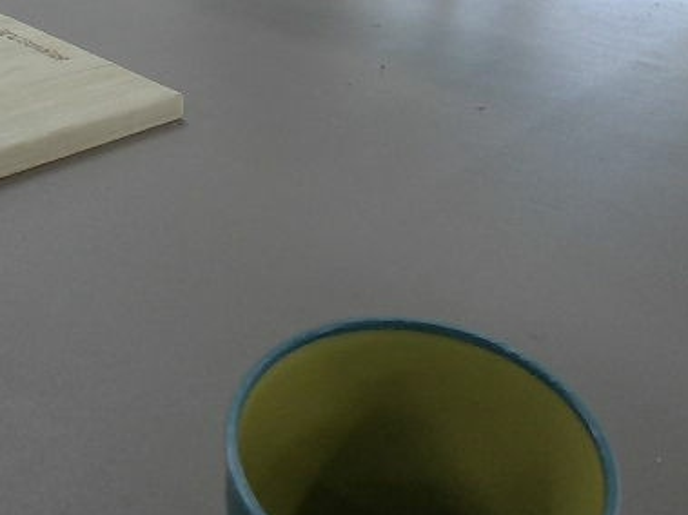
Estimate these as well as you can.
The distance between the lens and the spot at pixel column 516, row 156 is 0.548 meters.
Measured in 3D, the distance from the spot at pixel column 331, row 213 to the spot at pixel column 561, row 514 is 0.278 meters.
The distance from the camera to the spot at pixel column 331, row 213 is 0.452 meters.
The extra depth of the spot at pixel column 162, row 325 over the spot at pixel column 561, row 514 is 0.159 meters.
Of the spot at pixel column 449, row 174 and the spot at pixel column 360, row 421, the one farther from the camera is the spot at pixel column 449, row 174.
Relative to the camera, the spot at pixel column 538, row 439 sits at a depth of 0.200 meters.
